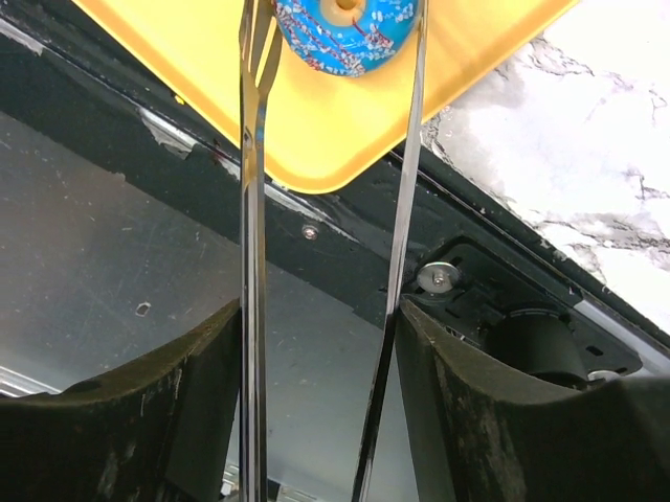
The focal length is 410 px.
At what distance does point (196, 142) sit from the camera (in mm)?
261

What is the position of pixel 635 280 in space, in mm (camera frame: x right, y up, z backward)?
(208, -19, -283)

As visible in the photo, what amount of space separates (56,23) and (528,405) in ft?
0.96

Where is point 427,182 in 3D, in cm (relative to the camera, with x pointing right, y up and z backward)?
(5.6, 4.5, -25.8)

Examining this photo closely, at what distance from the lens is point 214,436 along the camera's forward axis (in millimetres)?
103

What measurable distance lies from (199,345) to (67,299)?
0.37m

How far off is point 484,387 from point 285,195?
0.23 m

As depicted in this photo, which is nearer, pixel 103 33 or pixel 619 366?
pixel 103 33

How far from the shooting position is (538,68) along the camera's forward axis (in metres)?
0.21

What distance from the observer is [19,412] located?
0.140 ft

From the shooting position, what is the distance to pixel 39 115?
0.868 ft

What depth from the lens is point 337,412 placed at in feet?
1.49

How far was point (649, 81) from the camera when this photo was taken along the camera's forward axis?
203 mm

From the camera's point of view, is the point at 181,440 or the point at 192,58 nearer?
the point at 181,440

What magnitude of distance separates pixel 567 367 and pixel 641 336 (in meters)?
0.10

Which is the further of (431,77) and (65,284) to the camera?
(65,284)

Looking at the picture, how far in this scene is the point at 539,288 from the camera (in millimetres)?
297

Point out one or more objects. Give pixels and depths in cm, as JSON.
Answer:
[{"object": "blue doughnut", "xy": [345, 32], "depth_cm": 18.0}]
